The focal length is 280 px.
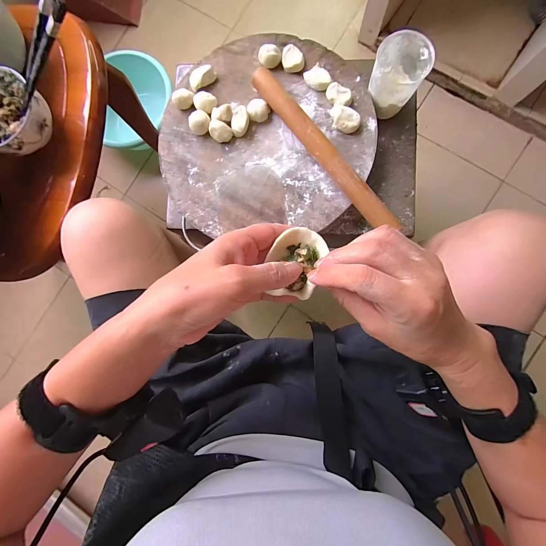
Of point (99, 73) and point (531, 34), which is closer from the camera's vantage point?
point (99, 73)

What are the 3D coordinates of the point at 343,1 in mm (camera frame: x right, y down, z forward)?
(212, -819, 834)

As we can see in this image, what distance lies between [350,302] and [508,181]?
873 mm

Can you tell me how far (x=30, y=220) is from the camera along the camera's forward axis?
1.422 ft

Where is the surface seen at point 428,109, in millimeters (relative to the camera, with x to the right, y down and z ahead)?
(440, -460, 781)

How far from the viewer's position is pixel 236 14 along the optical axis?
870 millimetres

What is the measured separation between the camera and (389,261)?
0.597ft

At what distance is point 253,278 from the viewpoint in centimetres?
18.7

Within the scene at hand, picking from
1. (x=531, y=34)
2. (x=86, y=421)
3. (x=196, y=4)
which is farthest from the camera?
(x=196, y=4)

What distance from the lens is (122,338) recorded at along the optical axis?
0.173 meters

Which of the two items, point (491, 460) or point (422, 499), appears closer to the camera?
point (491, 460)

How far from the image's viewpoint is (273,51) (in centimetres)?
35.0

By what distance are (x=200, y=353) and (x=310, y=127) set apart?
320 mm

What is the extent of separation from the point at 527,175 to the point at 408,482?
0.886 metres

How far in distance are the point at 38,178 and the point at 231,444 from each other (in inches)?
18.88

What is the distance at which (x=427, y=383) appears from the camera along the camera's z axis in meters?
0.268

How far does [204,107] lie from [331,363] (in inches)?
14.69

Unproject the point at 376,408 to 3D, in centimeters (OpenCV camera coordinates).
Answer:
(12.7, 16.6, 33.8)

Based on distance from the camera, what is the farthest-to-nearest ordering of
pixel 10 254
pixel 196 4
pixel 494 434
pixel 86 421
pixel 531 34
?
pixel 196 4 > pixel 531 34 > pixel 10 254 > pixel 494 434 > pixel 86 421

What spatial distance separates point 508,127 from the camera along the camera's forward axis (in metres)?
0.773

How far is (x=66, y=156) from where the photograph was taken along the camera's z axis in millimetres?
437

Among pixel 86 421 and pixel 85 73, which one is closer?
pixel 86 421

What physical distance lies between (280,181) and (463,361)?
0.272 metres
